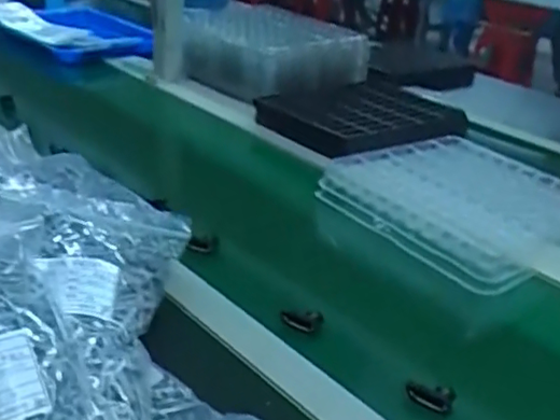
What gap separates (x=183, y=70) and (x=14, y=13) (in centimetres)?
42.1

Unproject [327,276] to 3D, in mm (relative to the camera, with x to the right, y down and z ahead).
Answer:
(65, 90, 885)

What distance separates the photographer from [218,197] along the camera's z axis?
104.8 cm

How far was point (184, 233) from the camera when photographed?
0.56 m

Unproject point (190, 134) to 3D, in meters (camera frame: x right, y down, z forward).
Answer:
(-0.144, -0.121, 1.034)

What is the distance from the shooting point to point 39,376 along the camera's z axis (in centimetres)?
36.3

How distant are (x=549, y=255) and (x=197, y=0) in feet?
4.44

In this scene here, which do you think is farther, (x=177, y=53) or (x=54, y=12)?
(x=54, y=12)

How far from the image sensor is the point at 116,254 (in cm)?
49.2

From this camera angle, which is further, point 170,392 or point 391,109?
point 391,109

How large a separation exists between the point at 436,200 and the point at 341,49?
45.6 centimetres

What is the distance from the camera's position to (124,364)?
0.44 metres

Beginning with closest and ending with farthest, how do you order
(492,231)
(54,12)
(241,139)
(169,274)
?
(169,274), (492,231), (241,139), (54,12)

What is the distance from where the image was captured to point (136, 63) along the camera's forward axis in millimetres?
1176

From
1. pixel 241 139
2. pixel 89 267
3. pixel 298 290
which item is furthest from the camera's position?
pixel 241 139

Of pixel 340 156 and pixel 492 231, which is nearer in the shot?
pixel 492 231

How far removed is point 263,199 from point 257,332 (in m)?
0.47

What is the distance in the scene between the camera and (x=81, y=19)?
135.5cm

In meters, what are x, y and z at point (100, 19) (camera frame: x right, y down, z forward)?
(-0.354, -0.376, 1.274)

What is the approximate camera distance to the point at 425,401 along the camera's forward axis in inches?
19.51

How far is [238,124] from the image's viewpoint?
1.00 m

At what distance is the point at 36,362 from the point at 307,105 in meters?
0.70

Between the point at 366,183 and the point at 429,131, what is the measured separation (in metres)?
0.21
